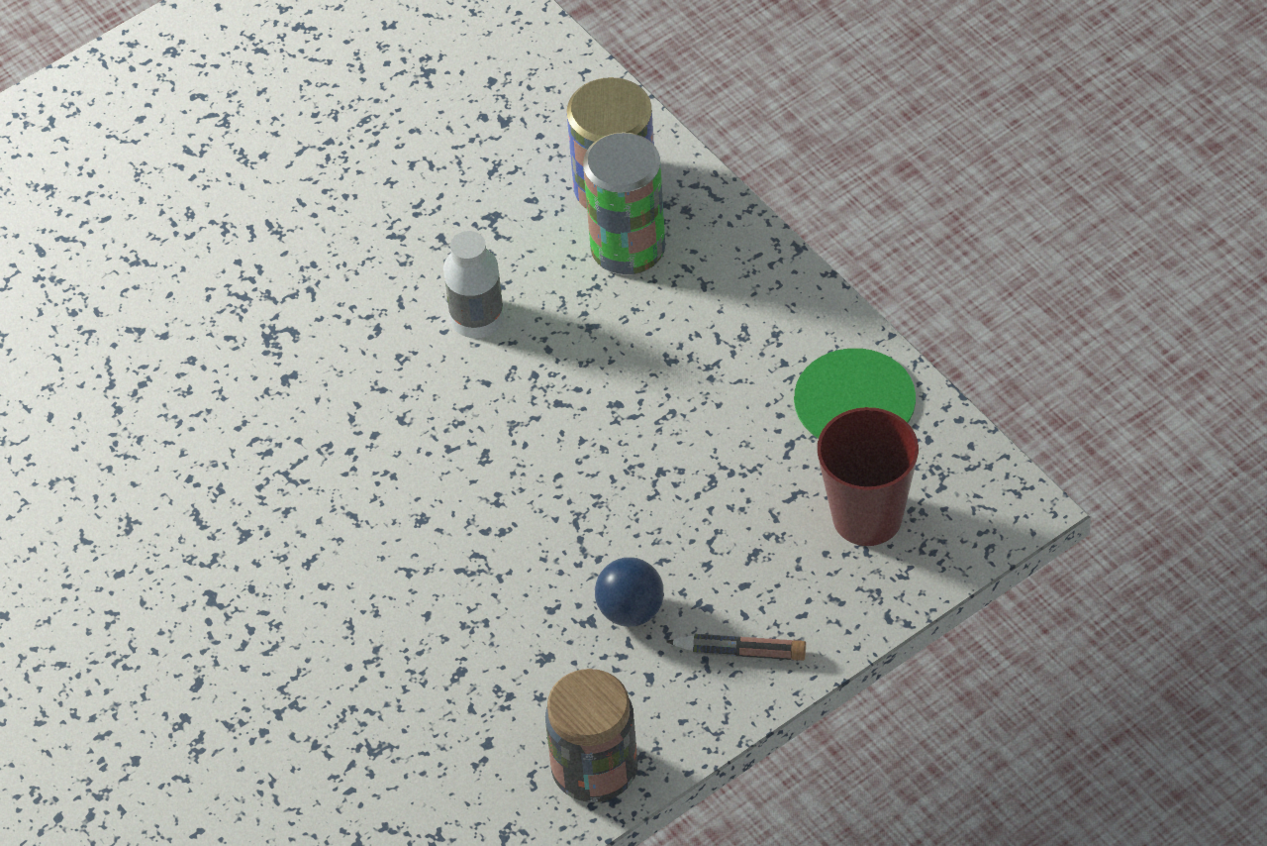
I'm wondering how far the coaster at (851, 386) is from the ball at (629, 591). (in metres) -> 0.31m
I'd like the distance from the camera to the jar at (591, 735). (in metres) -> 3.07m
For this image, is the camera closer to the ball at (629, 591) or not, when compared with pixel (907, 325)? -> yes
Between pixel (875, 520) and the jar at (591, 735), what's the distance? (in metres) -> 0.33m
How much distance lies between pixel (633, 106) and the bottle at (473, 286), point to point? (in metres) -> 0.22m
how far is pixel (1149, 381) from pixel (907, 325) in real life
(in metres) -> 0.28m
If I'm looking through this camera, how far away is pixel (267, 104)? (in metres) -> 3.60m
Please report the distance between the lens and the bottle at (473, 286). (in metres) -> 3.37m
